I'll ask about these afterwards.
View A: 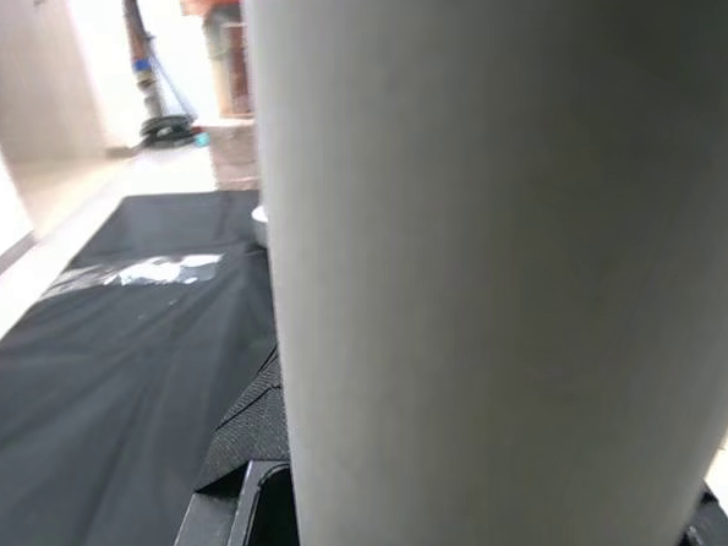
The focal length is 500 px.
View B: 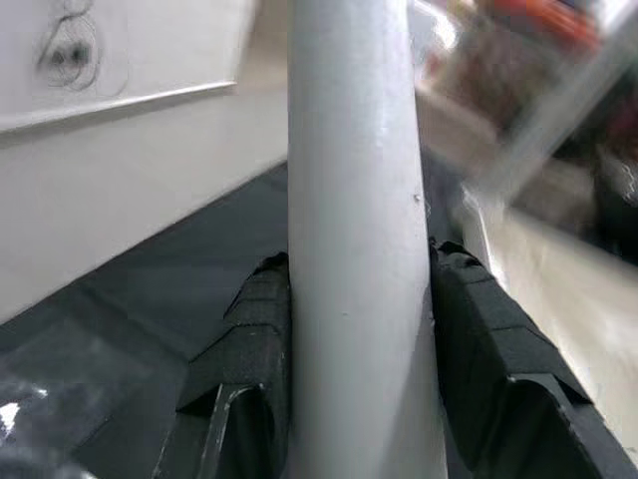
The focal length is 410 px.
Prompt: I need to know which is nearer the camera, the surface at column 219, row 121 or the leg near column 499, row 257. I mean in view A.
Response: Looks like the leg near column 499, row 257.

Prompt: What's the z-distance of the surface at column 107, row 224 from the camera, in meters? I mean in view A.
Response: 0.598 meters.

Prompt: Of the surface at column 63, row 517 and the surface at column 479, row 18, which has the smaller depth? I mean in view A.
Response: I'd say the surface at column 479, row 18.

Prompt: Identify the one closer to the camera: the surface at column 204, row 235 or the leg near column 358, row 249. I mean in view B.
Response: The leg near column 358, row 249 is in front.

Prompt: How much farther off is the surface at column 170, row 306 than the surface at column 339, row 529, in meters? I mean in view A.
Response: Estimated 0.377 meters.

